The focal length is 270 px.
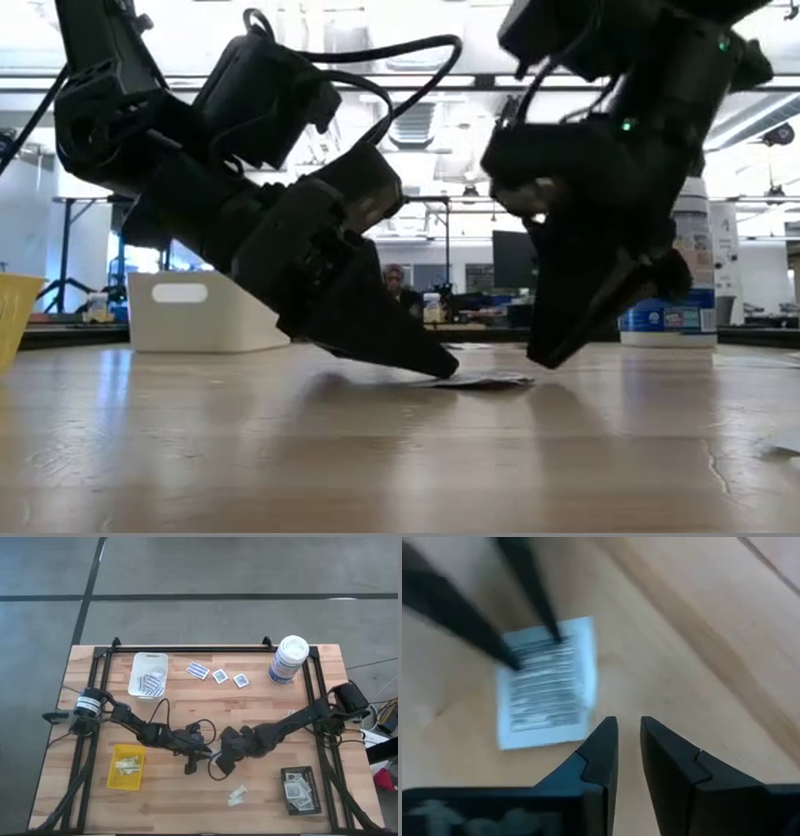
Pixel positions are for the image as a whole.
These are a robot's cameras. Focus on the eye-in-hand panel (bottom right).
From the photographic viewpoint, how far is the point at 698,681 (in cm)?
11.1

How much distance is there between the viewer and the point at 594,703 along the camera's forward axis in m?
0.12

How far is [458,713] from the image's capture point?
0.14m

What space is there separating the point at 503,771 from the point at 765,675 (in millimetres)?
125

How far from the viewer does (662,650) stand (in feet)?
0.38

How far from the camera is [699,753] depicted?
0.07 meters

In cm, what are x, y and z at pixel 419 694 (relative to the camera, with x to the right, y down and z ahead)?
(-9.9, 0.4, 15.0)

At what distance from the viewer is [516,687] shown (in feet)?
0.43

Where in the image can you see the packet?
(548, 687)

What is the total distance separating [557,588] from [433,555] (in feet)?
0.26

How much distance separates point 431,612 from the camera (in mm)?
100

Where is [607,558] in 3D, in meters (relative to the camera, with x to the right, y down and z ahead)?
(0.003, -0.059, 0.124)

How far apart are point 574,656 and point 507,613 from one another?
1.68 inches

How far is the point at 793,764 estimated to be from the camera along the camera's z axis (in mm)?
101

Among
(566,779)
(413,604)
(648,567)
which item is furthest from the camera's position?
(648,567)

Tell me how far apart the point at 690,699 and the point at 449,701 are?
121 mm

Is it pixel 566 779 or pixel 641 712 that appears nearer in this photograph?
pixel 566 779

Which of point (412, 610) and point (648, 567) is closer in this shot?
point (412, 610)
